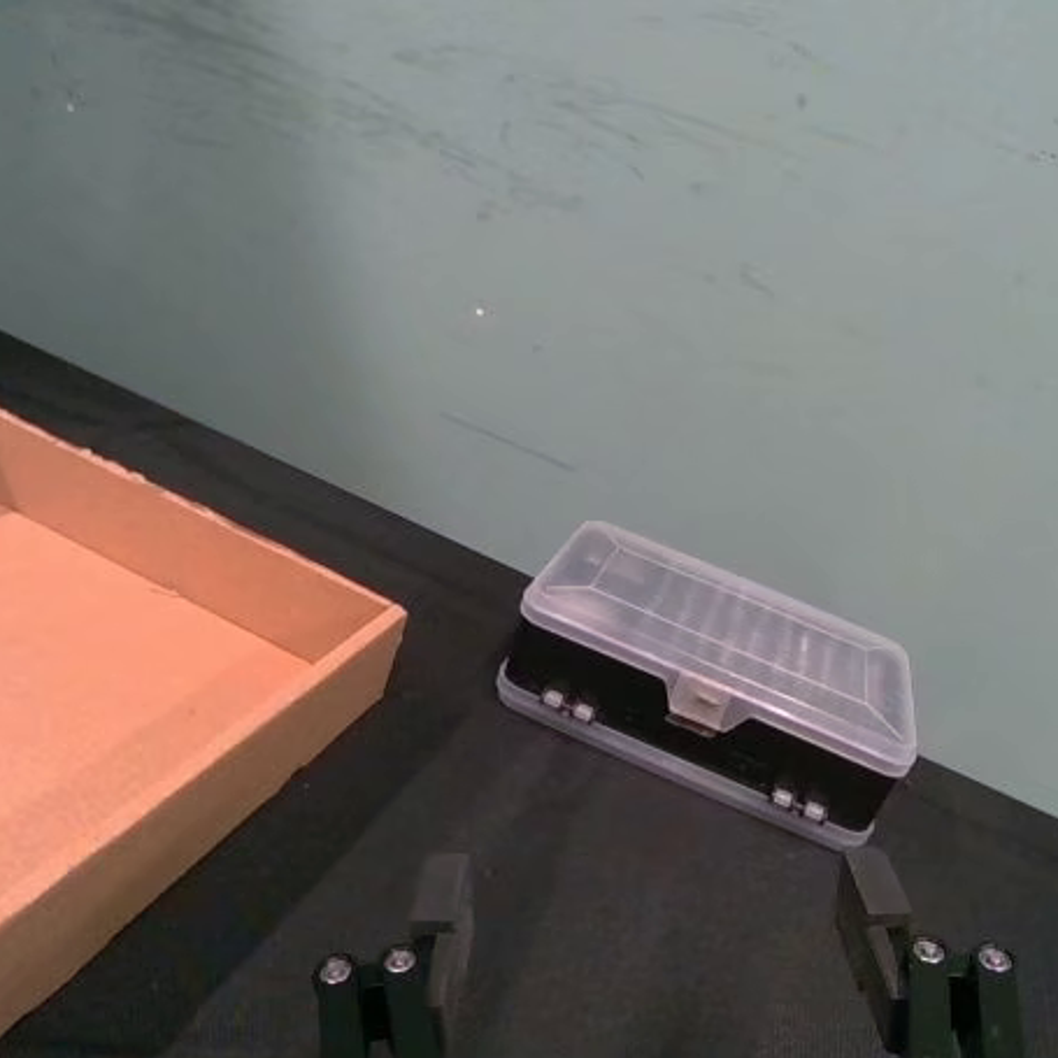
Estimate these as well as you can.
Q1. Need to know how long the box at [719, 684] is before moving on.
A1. roughly 151 millimetres

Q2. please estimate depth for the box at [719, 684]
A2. roughly 333 millimetres

